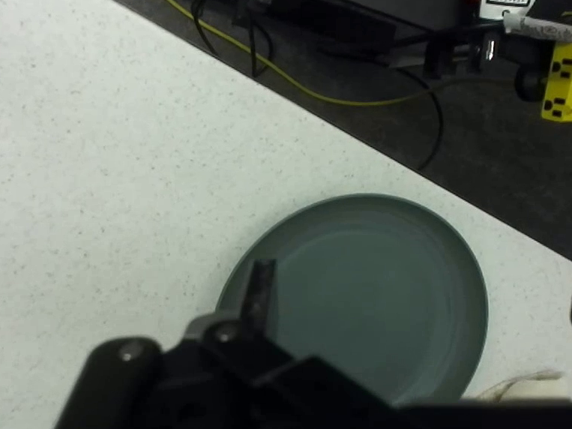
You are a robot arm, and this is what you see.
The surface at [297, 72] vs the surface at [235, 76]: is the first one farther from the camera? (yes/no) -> Yes
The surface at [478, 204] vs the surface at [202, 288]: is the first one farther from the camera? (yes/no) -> Yes
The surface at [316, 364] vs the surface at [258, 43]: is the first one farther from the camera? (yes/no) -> No
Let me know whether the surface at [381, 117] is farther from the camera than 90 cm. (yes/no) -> Yes
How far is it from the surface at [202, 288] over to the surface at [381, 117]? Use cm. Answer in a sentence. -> A straight line from the surface at [202, 288] to the surface at [381, 117] would be 93 cm long.
